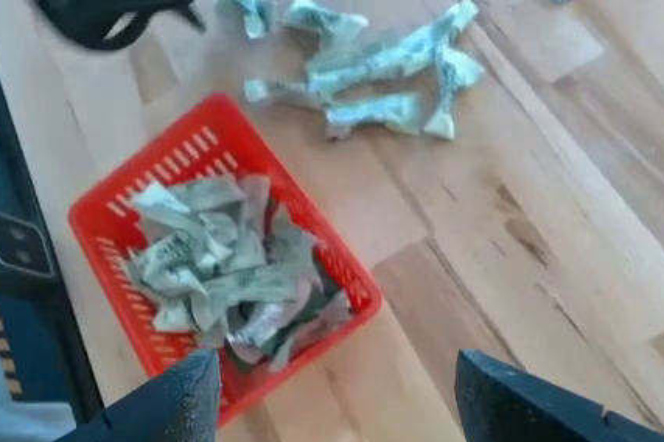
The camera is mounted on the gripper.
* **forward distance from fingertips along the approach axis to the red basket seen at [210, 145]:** 20.9 centimeters.
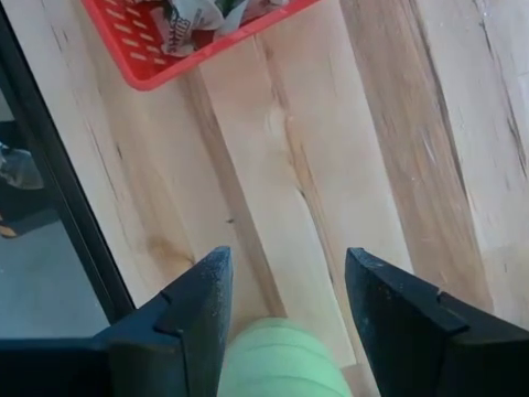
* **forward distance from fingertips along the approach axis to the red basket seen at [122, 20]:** 9.3 centimeters.
